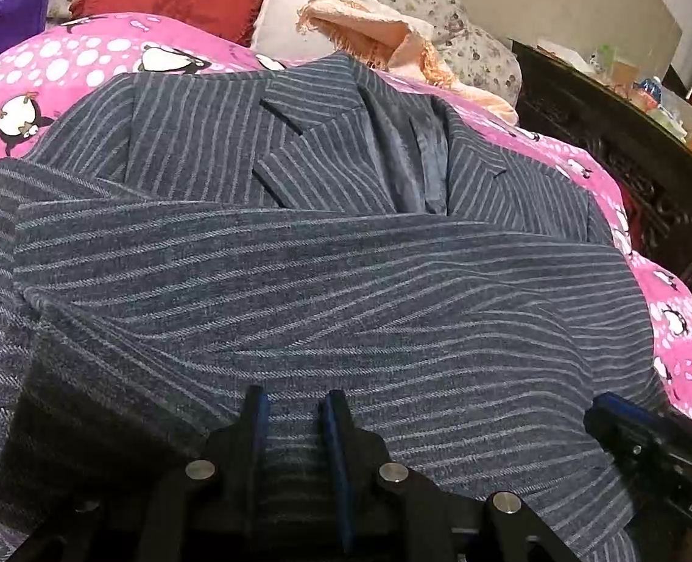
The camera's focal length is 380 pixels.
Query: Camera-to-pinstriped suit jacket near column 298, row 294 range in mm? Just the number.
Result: 140
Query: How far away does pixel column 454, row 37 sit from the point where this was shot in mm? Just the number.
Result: 853
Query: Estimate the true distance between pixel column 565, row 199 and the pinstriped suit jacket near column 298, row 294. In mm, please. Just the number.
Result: 273
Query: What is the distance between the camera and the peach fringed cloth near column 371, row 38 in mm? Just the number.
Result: 618
